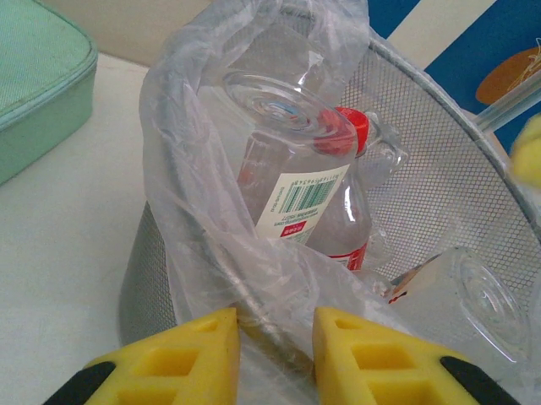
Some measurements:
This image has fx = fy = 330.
sensor-to-surface at <77, 131> distance: 0.400 m
sensor-to-surface at <358, 35> distance: 0.220 m
sensor-to-surface at <44, 272> distance: 0.310 m
